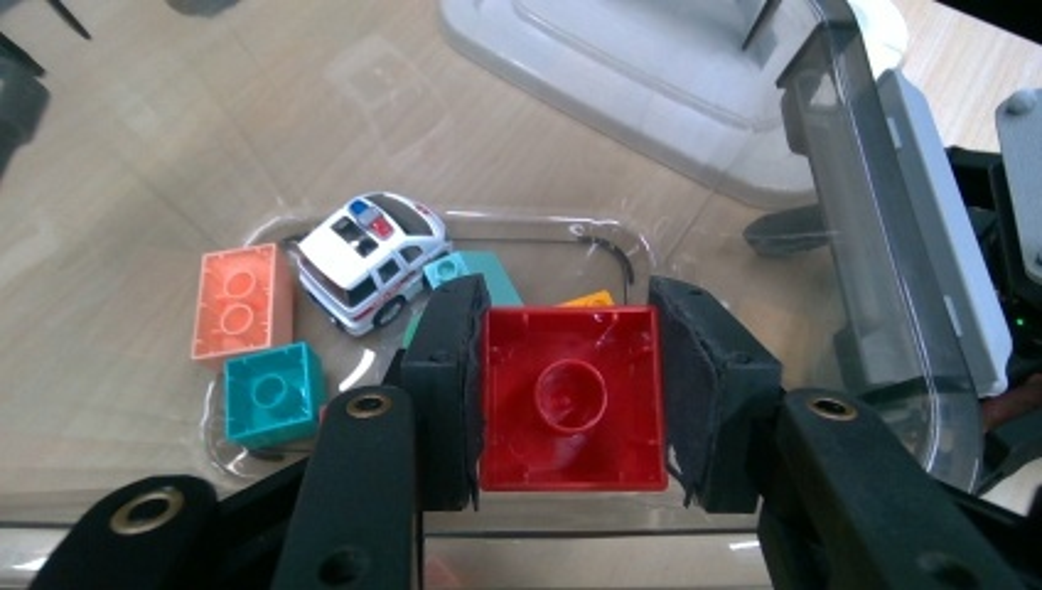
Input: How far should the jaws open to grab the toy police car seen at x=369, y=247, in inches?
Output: 2.4 in.
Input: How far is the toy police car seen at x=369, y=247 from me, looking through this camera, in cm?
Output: 20.7 cm.
